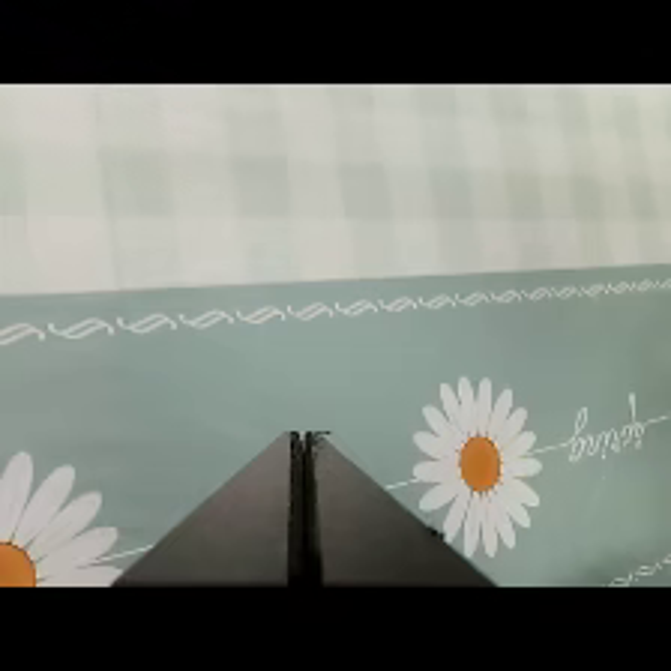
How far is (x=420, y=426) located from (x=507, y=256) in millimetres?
154

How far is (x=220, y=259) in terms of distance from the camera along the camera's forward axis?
0.407m

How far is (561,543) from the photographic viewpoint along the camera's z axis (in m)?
0.522

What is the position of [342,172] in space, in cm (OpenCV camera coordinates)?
(1.9, -11.2, 46.1)

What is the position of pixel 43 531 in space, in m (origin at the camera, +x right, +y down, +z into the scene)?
(-0.126, 0.086, 0.336)

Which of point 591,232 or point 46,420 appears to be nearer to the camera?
point 46,420

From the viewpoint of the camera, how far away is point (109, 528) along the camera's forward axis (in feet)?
1.157

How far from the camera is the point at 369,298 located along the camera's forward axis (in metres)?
0.459

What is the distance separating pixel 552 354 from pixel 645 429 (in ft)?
0.397

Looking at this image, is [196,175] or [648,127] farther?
[648,127]

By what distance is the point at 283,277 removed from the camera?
42.8 centimetres

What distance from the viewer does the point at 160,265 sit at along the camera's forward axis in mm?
388

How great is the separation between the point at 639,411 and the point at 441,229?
0.789ft

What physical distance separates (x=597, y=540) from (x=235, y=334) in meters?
0.330

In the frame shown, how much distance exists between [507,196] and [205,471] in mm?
313

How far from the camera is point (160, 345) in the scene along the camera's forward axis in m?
0.381

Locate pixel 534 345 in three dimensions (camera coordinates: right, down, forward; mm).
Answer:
(165, -1, 534)

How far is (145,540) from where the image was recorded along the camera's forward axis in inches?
14.24

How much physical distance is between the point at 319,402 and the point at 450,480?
0.113 meters

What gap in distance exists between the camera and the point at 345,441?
435 mm

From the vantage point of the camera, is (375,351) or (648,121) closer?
(375,351)
